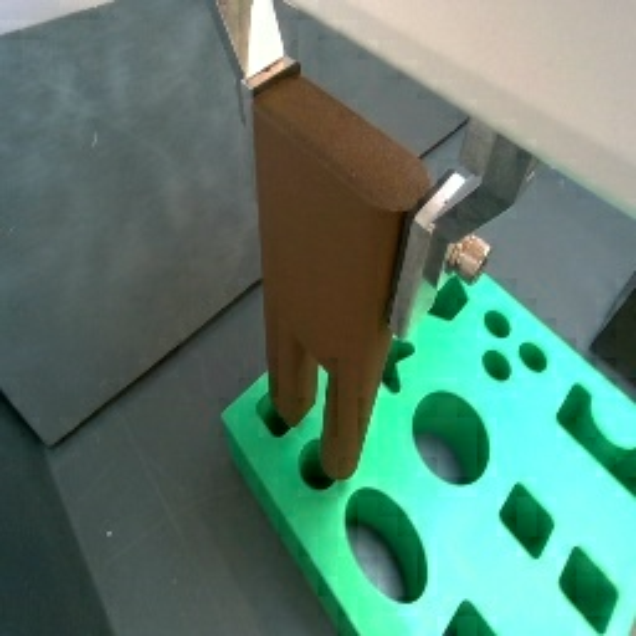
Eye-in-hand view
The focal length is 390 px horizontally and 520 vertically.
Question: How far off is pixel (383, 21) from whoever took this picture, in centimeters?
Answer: 7.5 cm

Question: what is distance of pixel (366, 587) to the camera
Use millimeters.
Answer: 216 mm

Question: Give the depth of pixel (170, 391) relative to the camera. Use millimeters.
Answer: 327 mm

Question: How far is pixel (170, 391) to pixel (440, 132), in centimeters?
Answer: 43.1 cm

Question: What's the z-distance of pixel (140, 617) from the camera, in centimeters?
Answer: 24.8 cm

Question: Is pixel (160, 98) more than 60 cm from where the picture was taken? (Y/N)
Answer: N

